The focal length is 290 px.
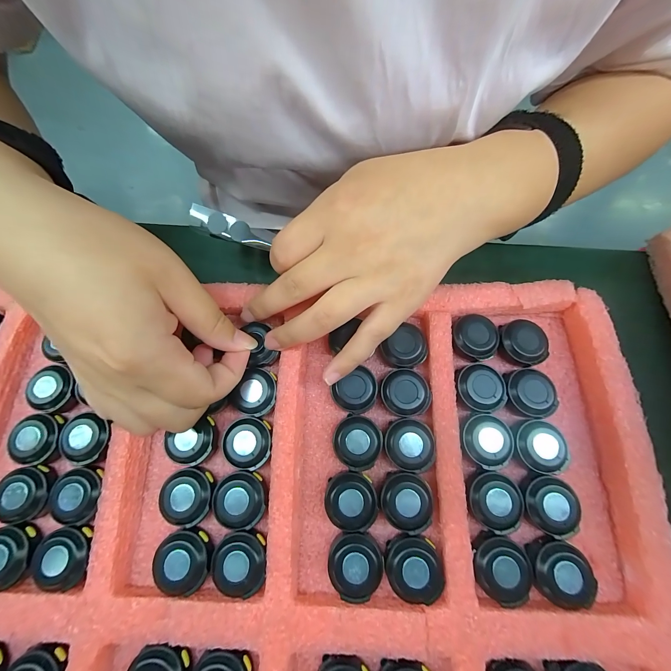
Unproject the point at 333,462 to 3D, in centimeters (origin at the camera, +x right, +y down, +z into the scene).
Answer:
(-0.1, 7.8, 17.7)

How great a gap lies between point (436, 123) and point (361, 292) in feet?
0.373

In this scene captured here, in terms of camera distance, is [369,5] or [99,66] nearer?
[369,5]

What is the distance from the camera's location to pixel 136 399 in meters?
0.145

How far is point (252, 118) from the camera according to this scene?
175 mm

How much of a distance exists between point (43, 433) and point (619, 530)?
1.104 ft

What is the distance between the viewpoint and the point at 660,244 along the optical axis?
0.214 meters

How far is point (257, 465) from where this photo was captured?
0.170 metres

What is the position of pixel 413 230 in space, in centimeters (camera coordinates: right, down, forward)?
(4.1, -5.5, 15.1)

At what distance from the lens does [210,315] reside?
6.14 inches

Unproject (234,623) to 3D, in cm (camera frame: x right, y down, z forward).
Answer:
(-5.1, 14.7, 14.6)

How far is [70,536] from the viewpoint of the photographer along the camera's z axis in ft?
0.518

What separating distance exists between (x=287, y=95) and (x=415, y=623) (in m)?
0.290

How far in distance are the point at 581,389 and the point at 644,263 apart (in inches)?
5.07

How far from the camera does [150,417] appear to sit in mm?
151

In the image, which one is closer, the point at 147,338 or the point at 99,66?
the point at 147,338

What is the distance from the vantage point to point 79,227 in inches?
4.67

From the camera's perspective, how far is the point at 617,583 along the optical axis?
154 millimetres

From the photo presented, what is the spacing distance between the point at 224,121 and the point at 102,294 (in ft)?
0.440

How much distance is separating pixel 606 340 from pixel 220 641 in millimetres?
275
